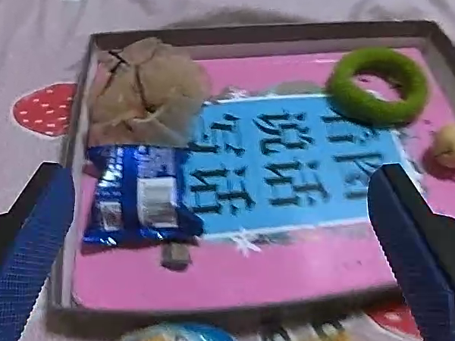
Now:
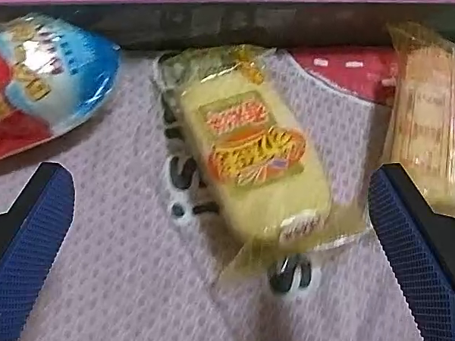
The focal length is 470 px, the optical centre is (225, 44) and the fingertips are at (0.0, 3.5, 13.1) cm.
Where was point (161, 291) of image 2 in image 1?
out of view
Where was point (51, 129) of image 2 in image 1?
out of view
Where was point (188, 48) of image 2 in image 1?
[284, 321]
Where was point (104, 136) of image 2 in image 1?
out of view
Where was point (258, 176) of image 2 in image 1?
out of view
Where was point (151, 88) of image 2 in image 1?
out of view
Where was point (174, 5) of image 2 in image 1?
[277, 302]
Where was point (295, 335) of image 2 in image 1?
out of view
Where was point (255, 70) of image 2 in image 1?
out of view
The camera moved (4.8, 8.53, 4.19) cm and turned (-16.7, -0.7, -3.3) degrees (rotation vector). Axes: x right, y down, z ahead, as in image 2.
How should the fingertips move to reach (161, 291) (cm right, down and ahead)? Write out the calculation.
Match in image 1: out of view, so can't triangulate
Estimated depth ≈ 15.3 cm
Right of the camera ≈ -2.3 cm
Down from the camera ≈ 9.0 cm
From the fingertips = (right, down, depth) − fingertips = (-2.3, 9.0, 15.3) − (0.0, 3.5, 13.1) = (-2.3, 5.5, 2.2) cm
Between the fingers? no
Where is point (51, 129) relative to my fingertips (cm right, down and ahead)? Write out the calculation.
Match in image 1: out of view, so can't triangulate
Estimated depth ≈ 17.3 cm
Right of the camera ≈ -6.8 cm
Down from the camera ≈ 3.3 cm
From the fingertips = (right, down, depth) − fingertips = (-6.8, 3.3, 17.3) − (0.0, 3.5, 13.1) = (-6.8, -0.2, 4.2) cm
Between the fingers? no
